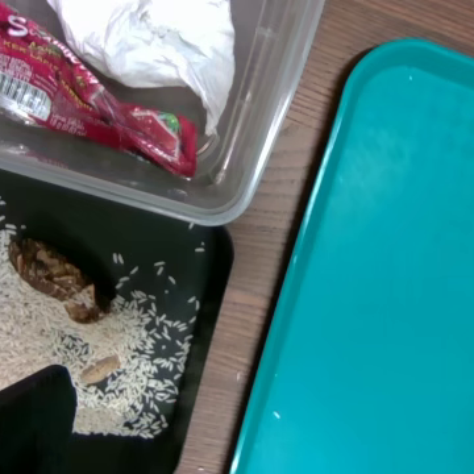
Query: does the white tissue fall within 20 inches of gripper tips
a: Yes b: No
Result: a
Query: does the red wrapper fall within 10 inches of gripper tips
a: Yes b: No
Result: a
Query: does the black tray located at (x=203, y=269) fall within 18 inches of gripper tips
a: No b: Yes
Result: b
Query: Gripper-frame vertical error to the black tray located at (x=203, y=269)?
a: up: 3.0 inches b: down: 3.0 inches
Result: b
